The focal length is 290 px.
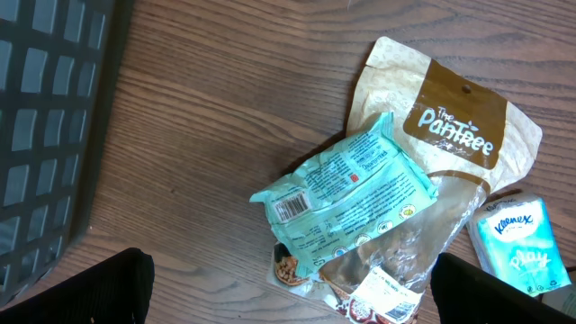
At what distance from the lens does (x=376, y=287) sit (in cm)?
22.4

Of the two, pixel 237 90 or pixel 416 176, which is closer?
pixel 416 176

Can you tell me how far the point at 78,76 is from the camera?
20.8cm

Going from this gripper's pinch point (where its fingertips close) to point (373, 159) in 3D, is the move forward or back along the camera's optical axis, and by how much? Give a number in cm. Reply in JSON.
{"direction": "forward", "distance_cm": 11.1}

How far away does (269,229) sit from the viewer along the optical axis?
0.897 ft

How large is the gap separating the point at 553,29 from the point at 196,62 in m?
0.29

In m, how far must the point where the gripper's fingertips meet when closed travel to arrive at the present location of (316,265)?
0.14

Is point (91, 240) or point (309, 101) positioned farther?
point (91, 240)

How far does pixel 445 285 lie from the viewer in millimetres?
89

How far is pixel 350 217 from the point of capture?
0.713ft

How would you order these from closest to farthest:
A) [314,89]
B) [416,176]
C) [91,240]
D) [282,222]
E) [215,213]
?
[416,176], [282,222], [314,89], [215,213], [91,240]

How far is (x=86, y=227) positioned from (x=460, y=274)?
0.33 metres

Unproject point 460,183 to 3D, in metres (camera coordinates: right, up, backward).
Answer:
(0.124, -0.014, -0.210)

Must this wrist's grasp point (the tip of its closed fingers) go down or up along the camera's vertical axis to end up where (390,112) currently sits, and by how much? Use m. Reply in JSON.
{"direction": "up", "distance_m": 0.072}

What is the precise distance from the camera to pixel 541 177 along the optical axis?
0.24 m

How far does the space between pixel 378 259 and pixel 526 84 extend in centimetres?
18.4

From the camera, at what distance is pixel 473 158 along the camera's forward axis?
0.21m

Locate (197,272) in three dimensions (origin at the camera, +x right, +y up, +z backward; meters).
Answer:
(-0.091, -0.108, -0.289)

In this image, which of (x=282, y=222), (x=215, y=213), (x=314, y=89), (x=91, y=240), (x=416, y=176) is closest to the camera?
(x=416, y=176)

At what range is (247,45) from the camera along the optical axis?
0.25 meters

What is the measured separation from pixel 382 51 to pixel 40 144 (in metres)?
0.25

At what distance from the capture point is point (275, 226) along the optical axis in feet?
0.75

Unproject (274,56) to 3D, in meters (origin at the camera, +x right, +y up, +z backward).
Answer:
(-0.013, 0.092, -0.251)

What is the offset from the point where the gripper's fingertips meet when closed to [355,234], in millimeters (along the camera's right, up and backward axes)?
(50, -19, -120)

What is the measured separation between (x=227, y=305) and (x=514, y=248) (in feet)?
0.84

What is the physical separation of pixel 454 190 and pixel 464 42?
121mm

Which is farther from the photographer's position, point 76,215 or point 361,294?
point 76,215
